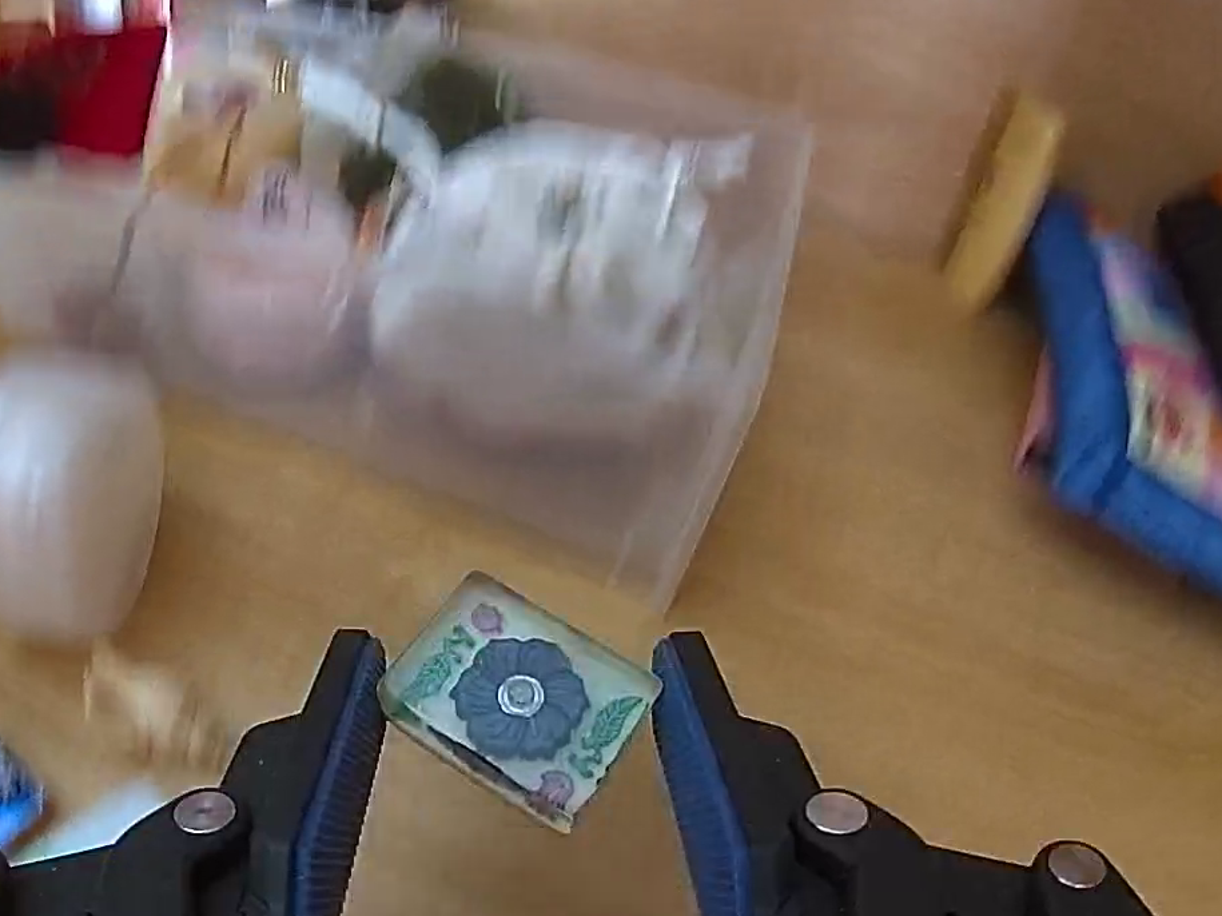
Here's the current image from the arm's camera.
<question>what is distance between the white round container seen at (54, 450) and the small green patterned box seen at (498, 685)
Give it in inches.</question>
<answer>Best guess: 4.1 inches.</answer>
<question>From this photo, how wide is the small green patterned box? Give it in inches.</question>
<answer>The small green patterned box: about 1.2 inches.</answer>
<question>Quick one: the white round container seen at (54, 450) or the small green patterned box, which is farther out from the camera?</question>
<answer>The white round container, I'd say.</answer>
